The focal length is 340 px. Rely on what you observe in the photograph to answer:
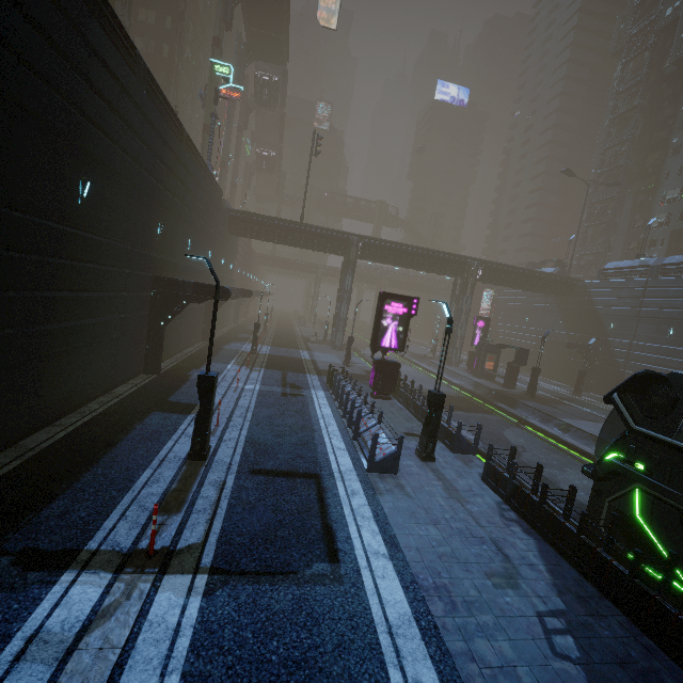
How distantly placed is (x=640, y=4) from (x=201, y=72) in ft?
218

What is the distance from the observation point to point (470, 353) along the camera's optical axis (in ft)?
120

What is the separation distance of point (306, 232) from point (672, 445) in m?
31.5

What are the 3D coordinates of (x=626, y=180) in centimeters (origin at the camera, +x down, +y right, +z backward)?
(-2385, 4240, -5072)

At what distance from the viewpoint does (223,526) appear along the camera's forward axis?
7234 mm

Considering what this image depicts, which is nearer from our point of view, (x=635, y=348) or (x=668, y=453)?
(x=668, y=453)

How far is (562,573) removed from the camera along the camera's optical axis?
7.49m

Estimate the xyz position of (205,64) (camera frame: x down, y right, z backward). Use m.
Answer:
(-44.68, -21.95, -55.09)

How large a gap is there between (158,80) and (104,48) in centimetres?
3761

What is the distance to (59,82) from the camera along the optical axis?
8.68 meters

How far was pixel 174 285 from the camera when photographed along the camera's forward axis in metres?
16.6

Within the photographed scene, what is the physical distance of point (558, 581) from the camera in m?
7.24

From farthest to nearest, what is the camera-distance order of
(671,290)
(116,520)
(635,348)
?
(635,348), (671,290), (116,520)

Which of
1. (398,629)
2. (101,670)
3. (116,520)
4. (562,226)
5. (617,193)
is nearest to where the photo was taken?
(101,670)

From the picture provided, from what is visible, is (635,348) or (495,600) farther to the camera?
(635,348)

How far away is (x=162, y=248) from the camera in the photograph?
58.6ft

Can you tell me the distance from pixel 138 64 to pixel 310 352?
905 inches

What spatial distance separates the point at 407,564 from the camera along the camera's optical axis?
7020 mm

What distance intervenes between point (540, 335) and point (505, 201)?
4941 centimetres

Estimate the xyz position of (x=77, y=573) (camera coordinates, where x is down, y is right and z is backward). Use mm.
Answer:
(3805, -4329, -5598)

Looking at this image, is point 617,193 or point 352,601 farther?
point 617,193

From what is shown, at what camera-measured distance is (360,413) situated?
42.0 feet

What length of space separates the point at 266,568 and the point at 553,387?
36.9 metres
